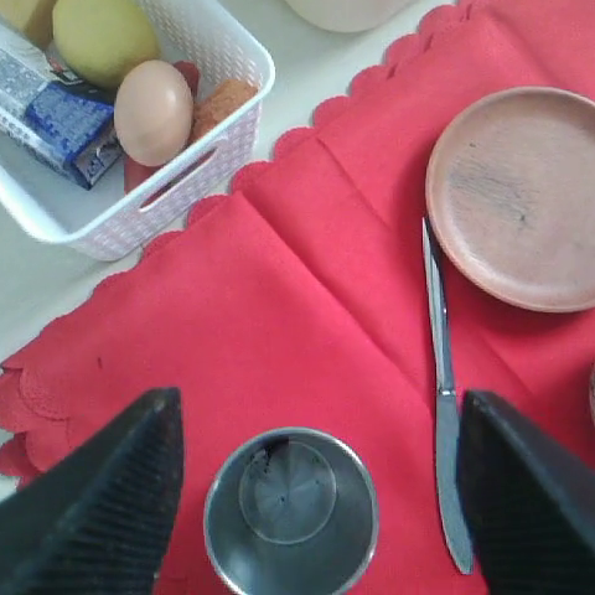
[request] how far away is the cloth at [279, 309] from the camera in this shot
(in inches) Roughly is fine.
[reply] 14 in.
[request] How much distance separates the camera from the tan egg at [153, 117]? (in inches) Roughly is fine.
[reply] 13 in.
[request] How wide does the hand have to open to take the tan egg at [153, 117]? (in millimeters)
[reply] 41 mm.
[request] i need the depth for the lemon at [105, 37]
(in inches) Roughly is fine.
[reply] 14 in.
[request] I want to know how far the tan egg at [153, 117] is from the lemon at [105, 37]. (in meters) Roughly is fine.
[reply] 0.06 m.
